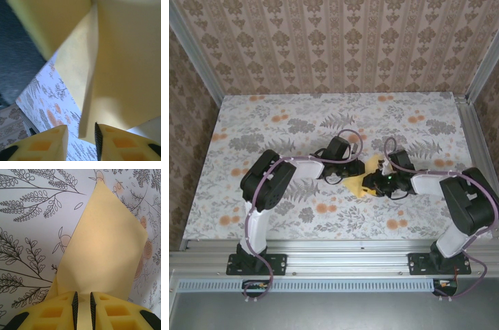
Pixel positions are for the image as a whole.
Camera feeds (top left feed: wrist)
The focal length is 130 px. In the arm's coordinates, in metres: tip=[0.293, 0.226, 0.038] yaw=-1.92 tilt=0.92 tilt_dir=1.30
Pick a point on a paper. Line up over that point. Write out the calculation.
Paper: at (130, 67)
Spot straight below the gripper: (108, 113)
Error right in the image ≈ 0.012 m
Error up in the image ≈ 0.045 m
Image right, in the arm's axes = (cos(yaw), sin(yaw)) = (cos(-1.92), sin(-1.92)) = (-0.342, -0.940)
Image up, in the arm's axes = (-sin(yaw), cos(yaw)) = (0.940, -0.342)
Move = error right × image right + error up × image up = 0.012 × (-0.342, -0.940) + 0.045 × (0.940, -0.342) = (0.038, -0.027) m
New position = tip + move = (0.293, 0.226) + (0.038, -0.027) = (0.331, 0.199) m
Distance to move = √(0.038² + (-0.027)²) = 0.047 m
Lined up already (within 0.02 m)? 0.047 ≥ 0.02, so no
